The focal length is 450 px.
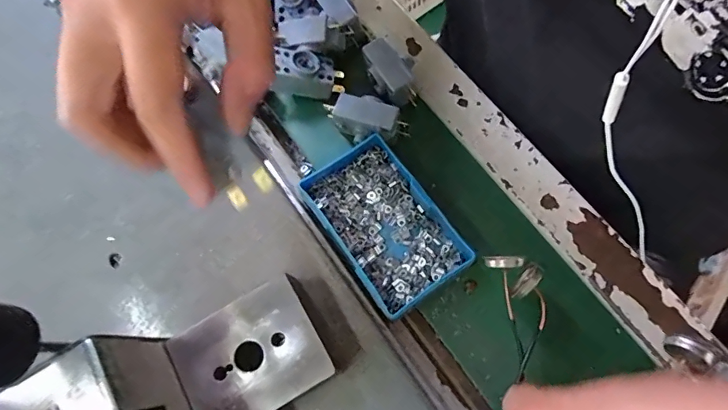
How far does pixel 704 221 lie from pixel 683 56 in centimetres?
10.8

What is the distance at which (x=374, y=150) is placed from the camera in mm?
332

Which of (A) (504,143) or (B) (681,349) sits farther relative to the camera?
(A) (504,143)

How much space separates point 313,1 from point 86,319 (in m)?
0.289

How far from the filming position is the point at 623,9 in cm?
23.7

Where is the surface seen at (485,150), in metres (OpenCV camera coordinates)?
(0.091, -0.040, 0.333)

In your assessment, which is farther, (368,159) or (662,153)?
(368,159)

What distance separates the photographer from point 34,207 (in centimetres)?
34.0

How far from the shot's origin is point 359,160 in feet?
1.088

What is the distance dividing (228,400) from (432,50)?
29.2cm

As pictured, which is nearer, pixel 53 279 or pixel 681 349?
pixel 681 349

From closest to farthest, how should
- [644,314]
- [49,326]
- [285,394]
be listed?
[285,394] → [644,314] → [49,326]

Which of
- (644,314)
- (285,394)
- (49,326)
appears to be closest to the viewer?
(285,394)

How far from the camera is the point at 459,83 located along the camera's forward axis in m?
0.353

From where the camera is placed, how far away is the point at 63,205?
1.104 ft

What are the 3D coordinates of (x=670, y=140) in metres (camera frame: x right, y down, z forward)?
(0.176, -0.037, 0.251)

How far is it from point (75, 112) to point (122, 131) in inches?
0.66

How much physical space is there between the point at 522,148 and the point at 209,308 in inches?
9.66

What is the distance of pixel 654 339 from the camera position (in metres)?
0.275

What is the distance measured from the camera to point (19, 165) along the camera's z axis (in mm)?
353

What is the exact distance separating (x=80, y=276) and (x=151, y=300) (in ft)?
0.185

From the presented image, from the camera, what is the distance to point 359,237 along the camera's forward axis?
319mm

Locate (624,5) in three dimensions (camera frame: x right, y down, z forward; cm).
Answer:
(13.8, -10.5, 23.6)
